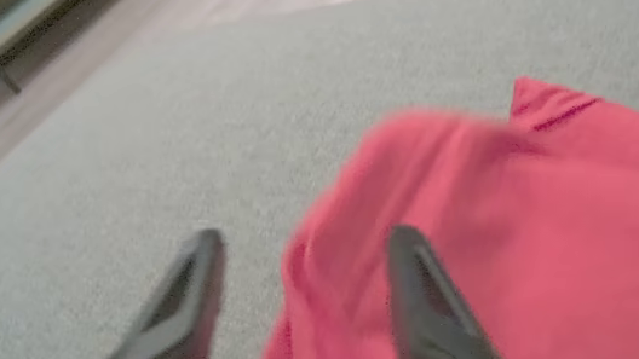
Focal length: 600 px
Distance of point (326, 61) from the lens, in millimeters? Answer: 348mm
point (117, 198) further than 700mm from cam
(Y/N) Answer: N
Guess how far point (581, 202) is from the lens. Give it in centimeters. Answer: 15.0cm
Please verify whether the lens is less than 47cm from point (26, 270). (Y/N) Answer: Y
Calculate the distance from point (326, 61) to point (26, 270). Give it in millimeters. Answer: 207mm
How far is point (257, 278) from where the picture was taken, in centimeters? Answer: 23.3cm
